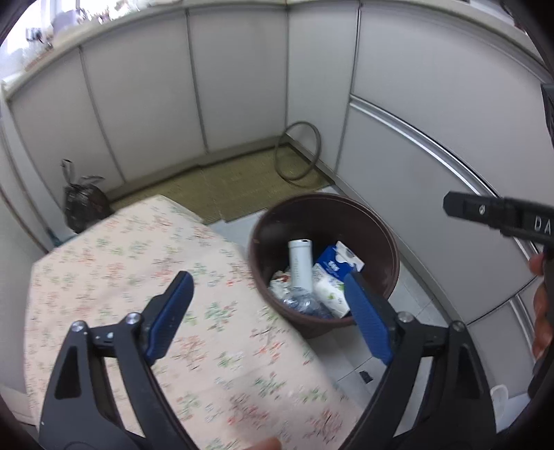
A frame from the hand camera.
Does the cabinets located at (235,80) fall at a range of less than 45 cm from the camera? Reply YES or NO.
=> NO
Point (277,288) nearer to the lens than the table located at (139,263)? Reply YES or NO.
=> NO
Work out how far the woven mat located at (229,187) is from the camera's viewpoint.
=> I'd estimate 86.6 cm.
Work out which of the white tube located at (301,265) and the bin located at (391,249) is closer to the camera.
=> The bin is nearer the lens.
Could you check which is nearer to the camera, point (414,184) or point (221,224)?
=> Point (414,184) is closer.
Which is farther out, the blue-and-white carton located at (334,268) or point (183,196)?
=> It's point (183,196).
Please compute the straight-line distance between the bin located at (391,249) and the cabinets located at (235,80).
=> About 79.8 cm.
